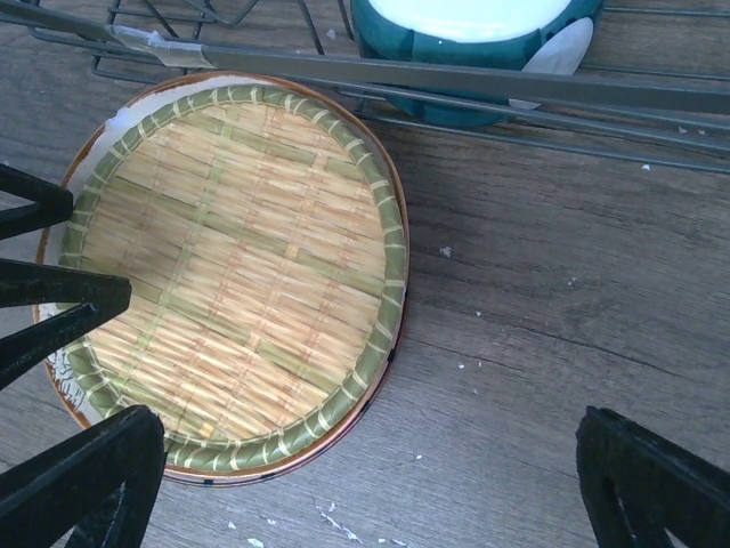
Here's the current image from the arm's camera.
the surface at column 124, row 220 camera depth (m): 0.229
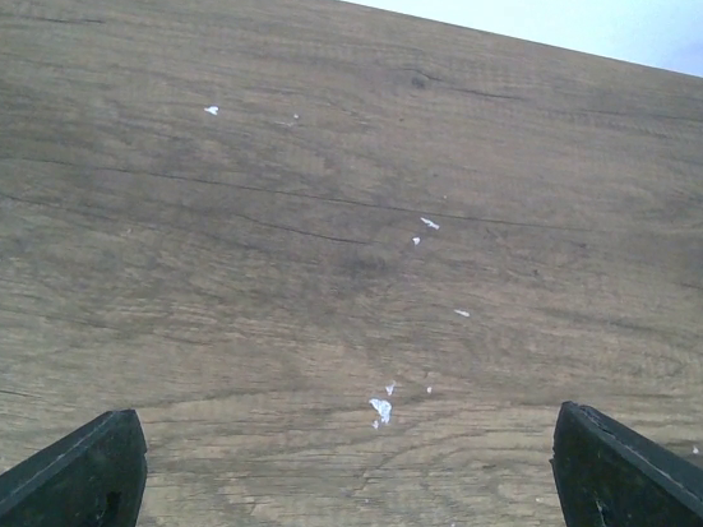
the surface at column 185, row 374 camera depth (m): 0.284
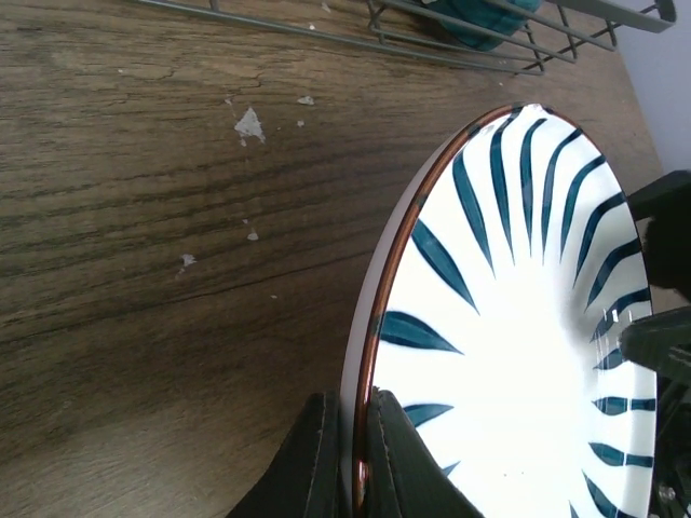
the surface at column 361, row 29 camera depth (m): 0.280
